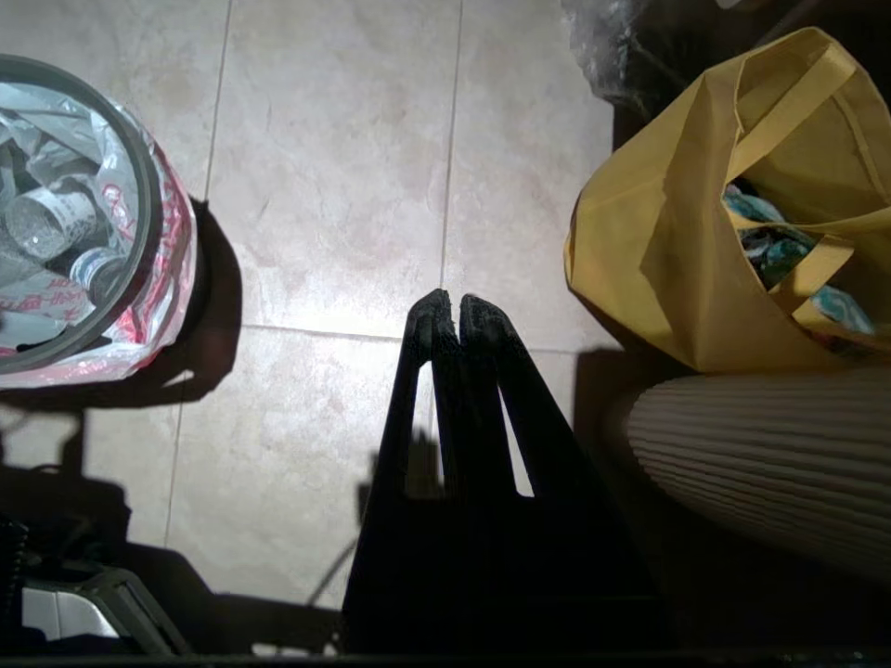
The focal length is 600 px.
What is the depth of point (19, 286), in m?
0.529
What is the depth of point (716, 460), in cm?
50.6
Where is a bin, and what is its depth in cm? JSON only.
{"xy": [152, 186], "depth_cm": 47.7}
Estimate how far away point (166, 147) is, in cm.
74.0
